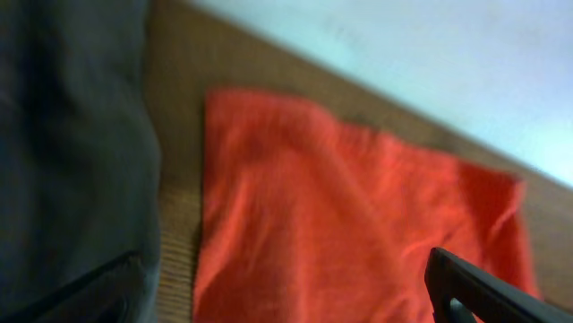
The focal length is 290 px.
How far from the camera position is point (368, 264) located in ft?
0.495

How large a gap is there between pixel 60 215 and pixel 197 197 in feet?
0.160

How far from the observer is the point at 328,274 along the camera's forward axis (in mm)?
141

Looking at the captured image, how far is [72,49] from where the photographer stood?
0.110 metres

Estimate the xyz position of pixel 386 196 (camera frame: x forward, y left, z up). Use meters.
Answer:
(0.163, -0.056, -0.019)

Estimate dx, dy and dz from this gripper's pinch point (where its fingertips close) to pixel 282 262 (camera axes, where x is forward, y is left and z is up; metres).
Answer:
(0.039, 0.001, -0.013)

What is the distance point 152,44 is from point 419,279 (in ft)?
0.598

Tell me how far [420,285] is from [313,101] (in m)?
0.117

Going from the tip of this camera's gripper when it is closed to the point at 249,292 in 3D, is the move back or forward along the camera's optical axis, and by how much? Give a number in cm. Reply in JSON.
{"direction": "forward", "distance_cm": 3.1}

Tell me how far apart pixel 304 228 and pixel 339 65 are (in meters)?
0.093

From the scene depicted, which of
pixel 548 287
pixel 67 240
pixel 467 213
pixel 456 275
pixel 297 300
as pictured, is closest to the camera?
pixel 456 275

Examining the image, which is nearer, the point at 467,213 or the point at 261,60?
the point at 261,60

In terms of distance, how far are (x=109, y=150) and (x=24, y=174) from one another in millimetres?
28

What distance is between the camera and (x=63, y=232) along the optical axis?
0.335 feet

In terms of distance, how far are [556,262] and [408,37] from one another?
0.211 metres

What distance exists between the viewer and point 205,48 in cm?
14.1

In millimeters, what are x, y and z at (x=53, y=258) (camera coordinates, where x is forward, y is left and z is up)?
(100, 81, -33)

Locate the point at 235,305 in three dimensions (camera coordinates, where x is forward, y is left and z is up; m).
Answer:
(0.124, 0.022, -0.061)

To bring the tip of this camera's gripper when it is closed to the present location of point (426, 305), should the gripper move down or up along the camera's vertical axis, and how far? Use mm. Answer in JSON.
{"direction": "down", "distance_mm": 45}

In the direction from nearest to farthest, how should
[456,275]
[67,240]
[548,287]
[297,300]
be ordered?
1. [456,275]
2. [67,240]
3. [297,300]
4. [548,287]

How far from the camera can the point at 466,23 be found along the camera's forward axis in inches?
4.81

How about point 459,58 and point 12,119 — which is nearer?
point 12,119

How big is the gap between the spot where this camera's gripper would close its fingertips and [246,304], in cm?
4.4

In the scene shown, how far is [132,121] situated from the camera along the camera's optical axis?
0.391 ft

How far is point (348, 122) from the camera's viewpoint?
16.5 centimetres

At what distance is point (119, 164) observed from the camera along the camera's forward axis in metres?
0.113
